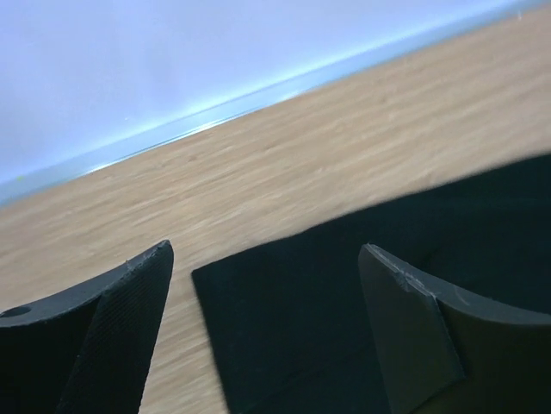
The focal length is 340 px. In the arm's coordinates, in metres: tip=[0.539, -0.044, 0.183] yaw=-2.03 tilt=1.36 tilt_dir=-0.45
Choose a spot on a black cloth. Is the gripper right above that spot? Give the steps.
Black cloth: at (281, 301)
Spot straight below the gripper: (276, 315)
Gap right in the picture: about 0.005 m
Gap up in the picture: about 0.012 m
Picture right, in the arm's axes = (cos(yaw), sin(yaw)) = (cos(-2.03), sin(-2.03)) = (-0.443, -0.896)
Picture up, in the arm's axes = (-sin(yaw), cos(yaw)) = (0.896, -0.443)
Move = gap right * picture right + gap up * picture up = 0.005 * (-0.443, -0.896) + 0.012 * (0.896, -0.443) = (0.009, -0.010) m
Goal = tip + move = (0.539, -0.044) + (0.009, -0.010) = (0.548, -0.054) m
Length of the move = sqrt(0.009^2 + (-0.010)^2) = 0.013 m
Lined up (within 0.02 m)? 0.013 < 0.02, so yes
